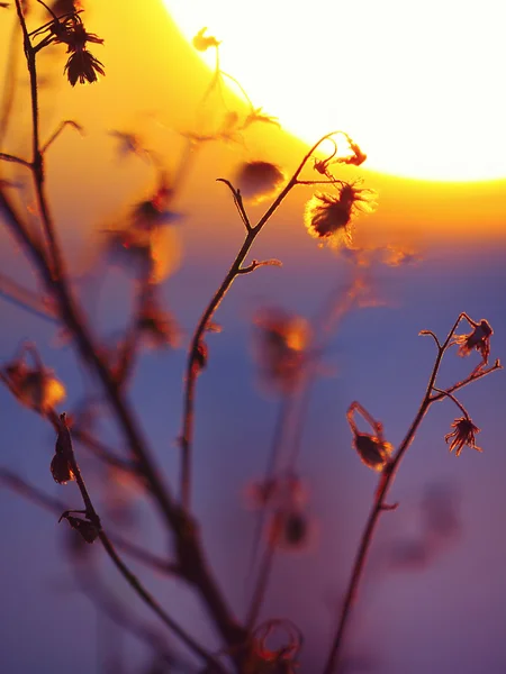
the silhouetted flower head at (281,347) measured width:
1.2 centimetres
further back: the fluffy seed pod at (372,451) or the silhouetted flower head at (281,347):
the silhouetted flower head
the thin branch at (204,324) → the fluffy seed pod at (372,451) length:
4.4 centimetres
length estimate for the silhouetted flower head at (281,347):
1.9 centimetres
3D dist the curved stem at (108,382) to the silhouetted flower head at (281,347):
5.5 centimetres
